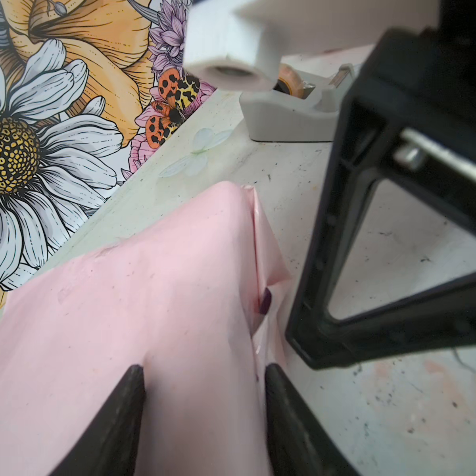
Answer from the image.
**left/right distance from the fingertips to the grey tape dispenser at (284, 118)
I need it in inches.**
Right by 3.2 inches

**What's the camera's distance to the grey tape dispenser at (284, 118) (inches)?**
10.5 inches

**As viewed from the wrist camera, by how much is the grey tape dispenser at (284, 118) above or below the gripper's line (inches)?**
Up by 2.4 inches

